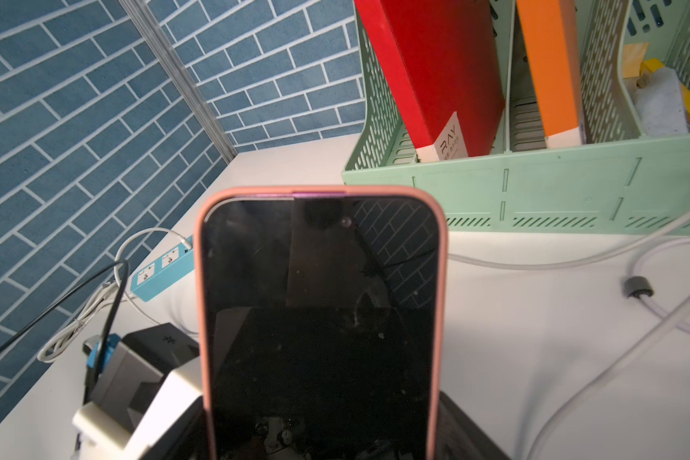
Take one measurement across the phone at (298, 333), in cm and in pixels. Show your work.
True span: about 7.4 cm
Edges: (200, 333), (441, 333)
Span in pixels = 441 - 200 = 241 px
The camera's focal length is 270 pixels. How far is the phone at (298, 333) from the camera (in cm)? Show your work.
Depth = focal length * true span / span in pixels = 270 * 7.4 / 241 = 8.3 cm
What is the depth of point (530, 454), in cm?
18.0
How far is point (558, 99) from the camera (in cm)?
20.0
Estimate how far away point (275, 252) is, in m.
0.081
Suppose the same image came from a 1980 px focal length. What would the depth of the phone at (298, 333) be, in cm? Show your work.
Depth = focal length * true span / span in pixels = 1980 * 7.4 / 241 = 60.8 cm
